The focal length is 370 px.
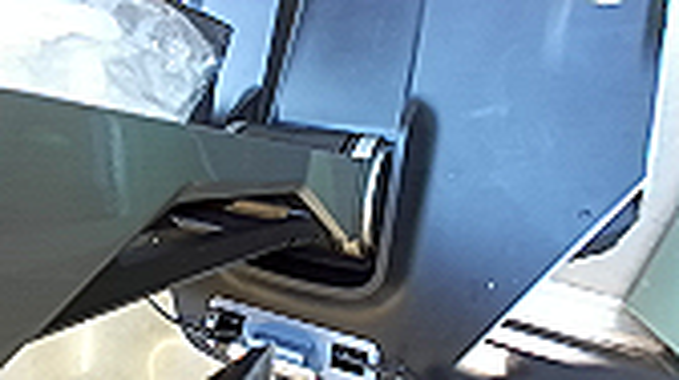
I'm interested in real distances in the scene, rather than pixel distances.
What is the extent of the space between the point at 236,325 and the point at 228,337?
0.064 ft

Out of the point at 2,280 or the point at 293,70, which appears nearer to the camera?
the point at 2,280

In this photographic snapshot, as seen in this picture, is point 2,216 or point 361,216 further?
point 361,216

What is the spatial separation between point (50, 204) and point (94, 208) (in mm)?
13

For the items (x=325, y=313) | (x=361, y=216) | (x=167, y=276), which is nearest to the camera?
(x=167, y=276)

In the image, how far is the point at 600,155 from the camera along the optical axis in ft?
1.103

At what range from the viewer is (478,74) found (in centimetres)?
37.1

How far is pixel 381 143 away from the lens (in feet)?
1.131

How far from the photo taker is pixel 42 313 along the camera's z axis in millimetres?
107

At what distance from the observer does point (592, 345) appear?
58.9 cm

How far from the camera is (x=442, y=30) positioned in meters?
0.388

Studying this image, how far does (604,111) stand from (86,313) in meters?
0.412

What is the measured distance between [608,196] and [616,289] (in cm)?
34.4

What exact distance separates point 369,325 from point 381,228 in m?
0.111

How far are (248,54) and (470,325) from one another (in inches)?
16.56

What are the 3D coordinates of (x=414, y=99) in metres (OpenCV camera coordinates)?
(0.080, -0.099, 0.389)

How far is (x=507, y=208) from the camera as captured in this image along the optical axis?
0.356 metres

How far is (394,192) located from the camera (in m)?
0.368

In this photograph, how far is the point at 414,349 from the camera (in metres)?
0.378

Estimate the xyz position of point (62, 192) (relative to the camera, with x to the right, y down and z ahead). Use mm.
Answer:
(-80, 0, 106)

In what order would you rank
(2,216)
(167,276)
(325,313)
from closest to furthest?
(2,216) < (167,276) < (325,313)

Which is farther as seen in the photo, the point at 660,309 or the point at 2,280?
the point at 660,309

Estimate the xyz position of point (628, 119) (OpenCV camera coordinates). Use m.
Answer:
(0.264, -0.066, 0.331)
